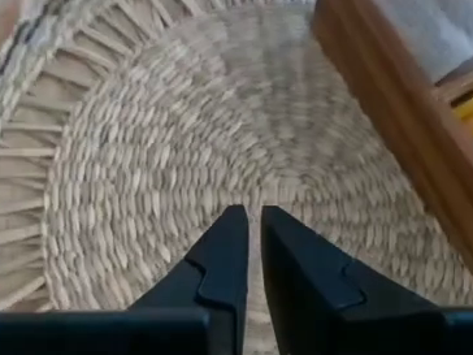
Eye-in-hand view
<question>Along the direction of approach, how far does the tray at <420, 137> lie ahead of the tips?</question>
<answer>8.9 centimetres</answer>
